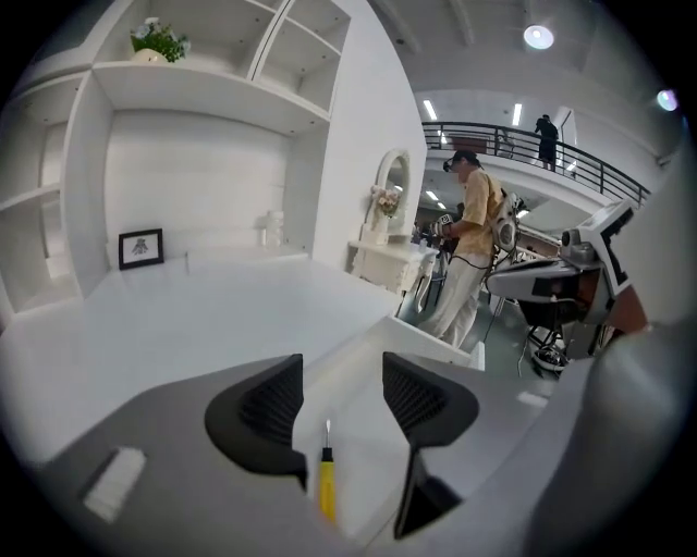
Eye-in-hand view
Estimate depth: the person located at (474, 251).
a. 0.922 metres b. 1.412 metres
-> a. 0.922 metres
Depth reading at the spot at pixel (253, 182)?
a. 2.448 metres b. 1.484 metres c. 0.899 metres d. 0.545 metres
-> d. 0.545 metres
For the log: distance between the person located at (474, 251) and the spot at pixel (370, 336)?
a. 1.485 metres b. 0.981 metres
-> b. 0.981 metres
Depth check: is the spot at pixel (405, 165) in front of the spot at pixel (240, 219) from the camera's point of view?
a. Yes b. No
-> b. No
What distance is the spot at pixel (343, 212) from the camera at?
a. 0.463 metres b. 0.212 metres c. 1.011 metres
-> c. 1.011 metres
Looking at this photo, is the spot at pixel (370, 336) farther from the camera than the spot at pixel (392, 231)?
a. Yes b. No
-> b. No
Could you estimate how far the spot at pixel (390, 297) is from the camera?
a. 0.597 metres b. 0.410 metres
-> b. 0.410 metres
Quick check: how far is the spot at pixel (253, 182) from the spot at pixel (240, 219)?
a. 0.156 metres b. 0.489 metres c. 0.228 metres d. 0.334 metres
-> a. 0.156 metres
